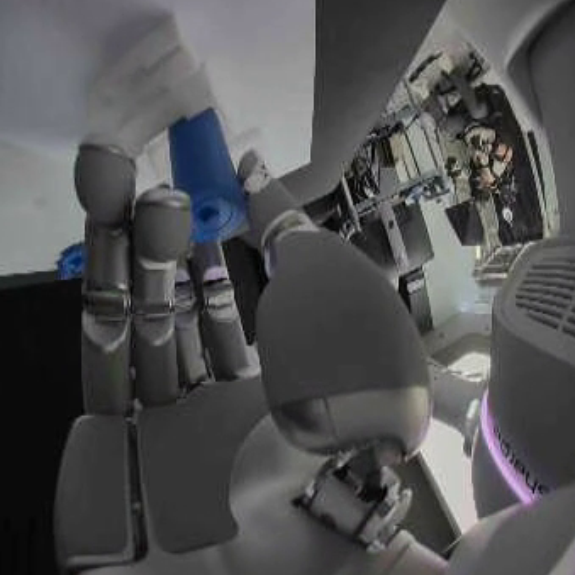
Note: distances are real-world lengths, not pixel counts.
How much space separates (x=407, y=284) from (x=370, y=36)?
138.36 inches

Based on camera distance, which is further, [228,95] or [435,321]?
[435,321]

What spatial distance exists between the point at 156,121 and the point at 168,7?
0.056 metres

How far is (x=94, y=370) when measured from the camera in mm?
62

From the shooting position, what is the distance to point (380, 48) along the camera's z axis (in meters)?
0.129

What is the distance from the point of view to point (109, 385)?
0.064m

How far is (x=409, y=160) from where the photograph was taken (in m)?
2.653

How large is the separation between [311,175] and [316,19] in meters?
0.323

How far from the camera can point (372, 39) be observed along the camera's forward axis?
0.118 metres

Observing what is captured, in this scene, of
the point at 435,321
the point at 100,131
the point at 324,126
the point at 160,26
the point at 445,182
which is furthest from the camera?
the point at 435,321

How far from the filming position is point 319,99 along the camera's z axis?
0.558 ft

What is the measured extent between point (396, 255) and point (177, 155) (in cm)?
136.2

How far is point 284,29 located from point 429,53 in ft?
7.773

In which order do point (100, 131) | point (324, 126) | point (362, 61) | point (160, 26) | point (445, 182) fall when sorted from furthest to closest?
point (445, 182) > point (324, 126) > point (362, 61) > point (100, 131) > point (160, 26)

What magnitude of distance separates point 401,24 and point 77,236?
0.342 meters

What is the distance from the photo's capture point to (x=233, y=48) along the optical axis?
86mm

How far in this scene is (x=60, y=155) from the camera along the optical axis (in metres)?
0.080

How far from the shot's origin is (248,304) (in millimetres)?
2493

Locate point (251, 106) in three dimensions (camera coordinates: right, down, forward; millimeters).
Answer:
(-23, -102, 138)

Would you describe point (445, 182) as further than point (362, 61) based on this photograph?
Yes

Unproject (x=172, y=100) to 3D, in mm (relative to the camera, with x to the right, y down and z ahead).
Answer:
(-59, -78, 92)

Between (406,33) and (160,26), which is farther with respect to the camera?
(406,33)

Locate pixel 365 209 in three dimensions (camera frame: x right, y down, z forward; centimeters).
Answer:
(48.6, -36.7, 133.1)
